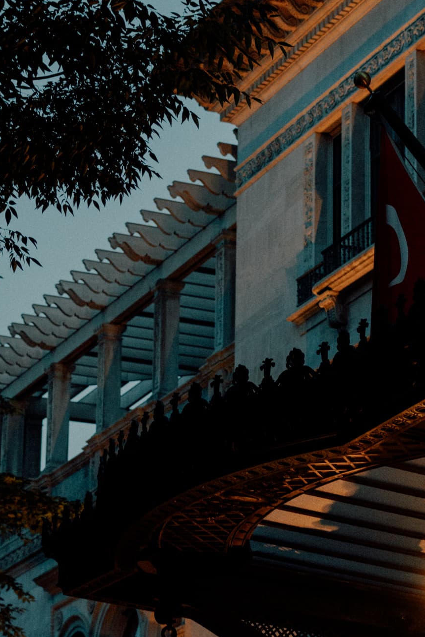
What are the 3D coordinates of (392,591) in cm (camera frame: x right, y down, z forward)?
(135, 206, 1345)

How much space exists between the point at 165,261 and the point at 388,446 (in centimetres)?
2455

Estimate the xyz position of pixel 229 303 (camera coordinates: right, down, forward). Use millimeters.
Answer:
(308, -257, 31712)

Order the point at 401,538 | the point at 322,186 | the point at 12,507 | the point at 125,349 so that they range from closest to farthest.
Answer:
the point at 401,538 < the point at 12,507 < the point at 322,186 < the point at 125,349

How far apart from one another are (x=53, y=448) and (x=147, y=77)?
24.0 metres

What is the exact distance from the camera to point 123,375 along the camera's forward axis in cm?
3786

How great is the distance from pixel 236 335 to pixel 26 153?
14.5 m

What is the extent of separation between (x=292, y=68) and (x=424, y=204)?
15.9 metres

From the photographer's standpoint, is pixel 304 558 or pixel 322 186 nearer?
pixel 304 558

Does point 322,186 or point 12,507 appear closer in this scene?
point 12,507

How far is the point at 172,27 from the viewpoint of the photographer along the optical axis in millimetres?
14792

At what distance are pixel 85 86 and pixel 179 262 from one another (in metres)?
18.8

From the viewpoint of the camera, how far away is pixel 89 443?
35412 millimetres

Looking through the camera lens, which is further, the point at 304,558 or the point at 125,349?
the point at 125,349

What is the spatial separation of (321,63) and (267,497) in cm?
1758

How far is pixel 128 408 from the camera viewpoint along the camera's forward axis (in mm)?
35909

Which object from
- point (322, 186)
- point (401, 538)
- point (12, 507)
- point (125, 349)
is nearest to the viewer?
point (401, 538)

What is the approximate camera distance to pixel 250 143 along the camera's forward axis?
30314 millimetres

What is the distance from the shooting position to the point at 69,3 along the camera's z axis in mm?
14688

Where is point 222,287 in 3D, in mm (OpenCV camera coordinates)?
(171, -541, 31718)

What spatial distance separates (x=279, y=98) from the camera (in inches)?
1161

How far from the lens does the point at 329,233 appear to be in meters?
26.8

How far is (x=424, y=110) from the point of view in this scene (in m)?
24.4
